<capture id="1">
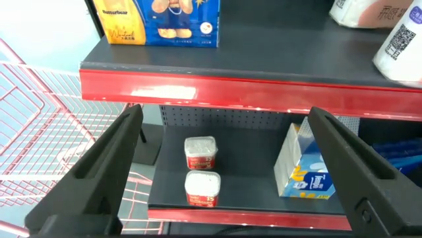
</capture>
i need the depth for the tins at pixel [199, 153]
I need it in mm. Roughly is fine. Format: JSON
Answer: {"estimate_mm": 601}
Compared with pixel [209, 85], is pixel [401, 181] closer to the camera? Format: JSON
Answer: {"estimate": true}
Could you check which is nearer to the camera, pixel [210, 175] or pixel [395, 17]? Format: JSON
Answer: {"estimate": "pixel [395, 17]"}
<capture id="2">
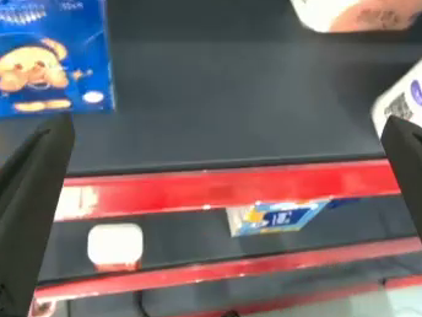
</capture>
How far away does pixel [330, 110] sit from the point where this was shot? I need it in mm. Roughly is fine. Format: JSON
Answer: {"estimate_mm": 410}
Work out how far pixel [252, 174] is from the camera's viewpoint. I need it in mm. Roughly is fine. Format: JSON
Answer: {"estimate_mm": 373}
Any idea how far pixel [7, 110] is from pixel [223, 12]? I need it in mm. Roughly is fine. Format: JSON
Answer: {"estimate_mm": 245}
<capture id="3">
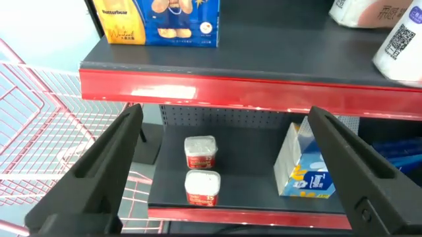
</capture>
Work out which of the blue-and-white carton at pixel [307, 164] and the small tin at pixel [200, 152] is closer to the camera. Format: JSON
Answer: {"estimate": "blue-and-white carton"}
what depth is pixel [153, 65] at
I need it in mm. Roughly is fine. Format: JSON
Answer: {"estimate_mm": 279}
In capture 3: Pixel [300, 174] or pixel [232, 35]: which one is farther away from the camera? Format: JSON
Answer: {"estimate": "pixel [300, 174]"}
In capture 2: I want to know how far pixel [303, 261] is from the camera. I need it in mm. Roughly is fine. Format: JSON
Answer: {"estimate_mm": 795}
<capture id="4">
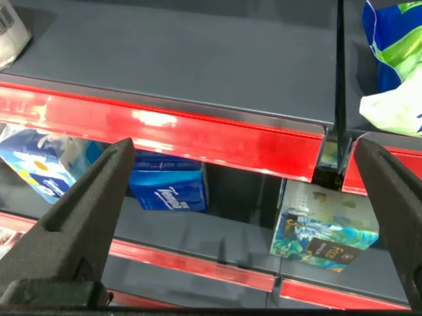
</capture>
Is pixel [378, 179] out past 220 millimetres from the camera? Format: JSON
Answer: {"estimate": false}
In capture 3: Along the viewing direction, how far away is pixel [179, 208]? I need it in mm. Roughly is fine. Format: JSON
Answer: {"estimate_mm": 574}
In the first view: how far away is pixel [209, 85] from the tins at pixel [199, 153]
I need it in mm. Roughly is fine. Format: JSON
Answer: {"estimate_mm": 355}
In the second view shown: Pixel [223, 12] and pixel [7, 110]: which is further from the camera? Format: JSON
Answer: {"estimate": "pixel [223, 12]"}
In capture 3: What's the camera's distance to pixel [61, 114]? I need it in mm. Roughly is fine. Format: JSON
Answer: {"estimate_mm": 799}
